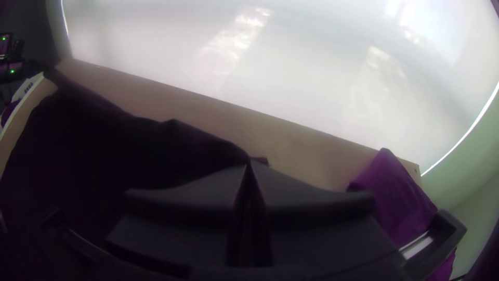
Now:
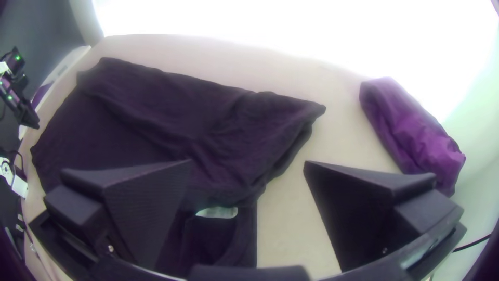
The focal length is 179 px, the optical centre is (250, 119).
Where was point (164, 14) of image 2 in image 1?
[119, 38]
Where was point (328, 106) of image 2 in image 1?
hidden
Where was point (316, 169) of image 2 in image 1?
on the gripper
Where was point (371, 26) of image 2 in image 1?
[372, 73]
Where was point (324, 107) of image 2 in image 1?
hidden
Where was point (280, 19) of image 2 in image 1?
[250, 57]
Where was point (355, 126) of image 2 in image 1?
hidden
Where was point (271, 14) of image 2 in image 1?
[237, 50]
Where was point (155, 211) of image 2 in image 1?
on the gripper
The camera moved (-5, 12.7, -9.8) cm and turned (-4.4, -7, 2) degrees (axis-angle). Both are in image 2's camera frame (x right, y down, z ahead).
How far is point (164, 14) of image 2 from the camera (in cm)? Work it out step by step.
Same point in image 1: (119, 38)
Lens distortion: too large to triangulate
Depth by eye ≈ 55.1 cm
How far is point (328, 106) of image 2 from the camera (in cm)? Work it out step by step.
Same point in image 1: hidden, so can't triangulate
Depth by eye ≈ 29.3 cm
